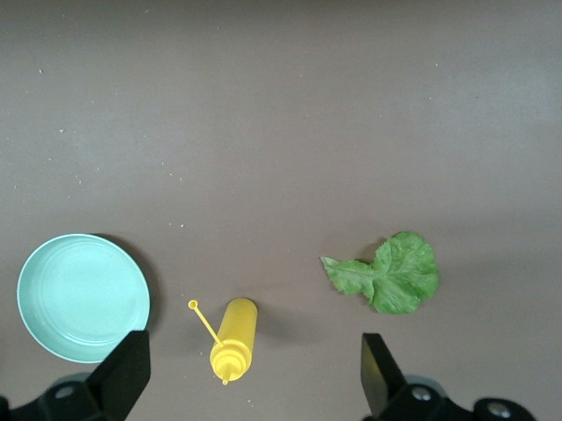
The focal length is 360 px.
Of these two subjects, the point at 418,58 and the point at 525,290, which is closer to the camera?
the point at 418,58

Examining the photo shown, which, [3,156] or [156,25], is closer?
[156,25]

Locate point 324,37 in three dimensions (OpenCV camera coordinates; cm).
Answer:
(6.0, -23.9, 49.6)

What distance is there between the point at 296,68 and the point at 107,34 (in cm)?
27.2

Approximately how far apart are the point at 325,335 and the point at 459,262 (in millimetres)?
227

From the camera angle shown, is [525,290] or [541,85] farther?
[525,290]

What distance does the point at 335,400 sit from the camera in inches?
22.07

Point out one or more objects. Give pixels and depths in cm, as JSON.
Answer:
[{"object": "mint-green plate", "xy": [83, 297], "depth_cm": 55.1}, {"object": "yellow squeeze bottle", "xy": [235, 337], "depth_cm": 41.7}, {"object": "ruffled green lettuce leaf", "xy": [388, 275], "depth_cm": 52.2}]

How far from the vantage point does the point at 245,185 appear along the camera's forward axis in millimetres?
524

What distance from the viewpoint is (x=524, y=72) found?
1.611 ft

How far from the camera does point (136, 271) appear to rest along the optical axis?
0.528 meters

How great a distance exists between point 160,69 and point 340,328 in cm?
46.2

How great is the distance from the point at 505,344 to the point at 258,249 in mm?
399

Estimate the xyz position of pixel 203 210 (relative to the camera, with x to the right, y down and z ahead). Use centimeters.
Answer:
(-11.4, 0.1, 53.2)

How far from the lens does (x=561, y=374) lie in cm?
54.0

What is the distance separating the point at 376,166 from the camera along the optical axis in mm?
514

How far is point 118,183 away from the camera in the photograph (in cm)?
53.2

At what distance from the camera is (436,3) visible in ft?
1.592
